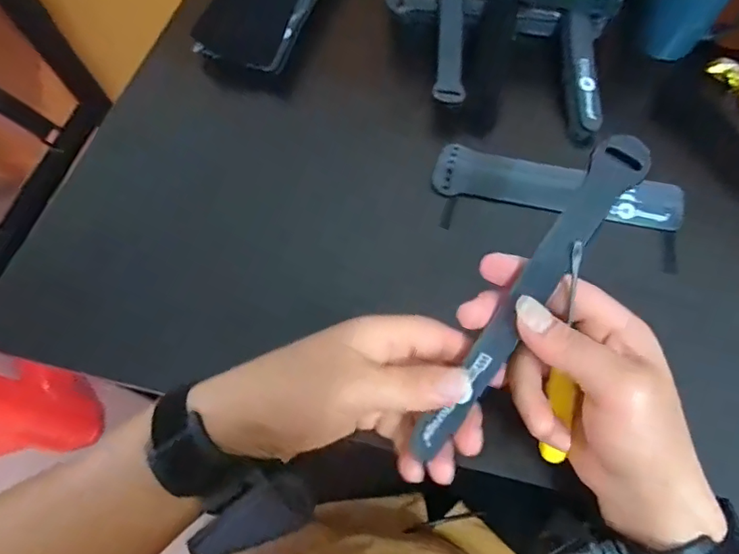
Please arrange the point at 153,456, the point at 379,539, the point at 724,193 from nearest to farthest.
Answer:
the point at 153,456, the point at 379,539, the point at 724,193

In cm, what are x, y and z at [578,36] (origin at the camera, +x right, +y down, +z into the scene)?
(18.9, -21.7, 43.1)

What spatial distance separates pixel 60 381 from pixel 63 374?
1.5 centimetres

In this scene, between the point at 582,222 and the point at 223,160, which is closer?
the point at 582,222

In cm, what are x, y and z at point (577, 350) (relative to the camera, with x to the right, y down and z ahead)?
(10.3, 3.6, 23.6)

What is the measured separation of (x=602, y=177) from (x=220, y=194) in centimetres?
35.6

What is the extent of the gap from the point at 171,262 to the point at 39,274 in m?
0.101

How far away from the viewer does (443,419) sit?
0.268 m

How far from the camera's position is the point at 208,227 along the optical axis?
0.492 meters

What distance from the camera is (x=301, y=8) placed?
477 millimetres

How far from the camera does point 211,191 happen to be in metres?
0.483

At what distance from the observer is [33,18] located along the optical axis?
65.5 cm

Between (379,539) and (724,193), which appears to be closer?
(379,539)

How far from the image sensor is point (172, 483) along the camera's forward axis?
0.273 meters

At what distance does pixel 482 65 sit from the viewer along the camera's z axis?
0.451 m

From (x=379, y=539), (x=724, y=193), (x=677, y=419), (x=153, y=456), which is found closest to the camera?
(x=677, y=419)

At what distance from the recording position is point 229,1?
472 millimetres

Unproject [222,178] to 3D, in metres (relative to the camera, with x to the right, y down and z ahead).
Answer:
(-0.137, -0.093, 0.485)

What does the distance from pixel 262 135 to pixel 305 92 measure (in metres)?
0.062

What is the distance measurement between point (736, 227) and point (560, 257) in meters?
0.290

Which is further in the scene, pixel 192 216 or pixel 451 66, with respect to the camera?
pixel 192 216

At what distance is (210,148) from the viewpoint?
47.3 centimetres
